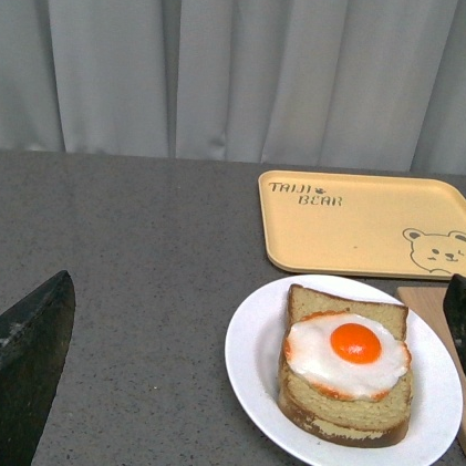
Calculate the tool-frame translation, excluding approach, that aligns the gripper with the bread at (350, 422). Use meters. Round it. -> Shift 0.09 m to the right and 0.24 m down.
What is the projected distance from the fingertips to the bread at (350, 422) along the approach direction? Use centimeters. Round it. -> 12 cm.
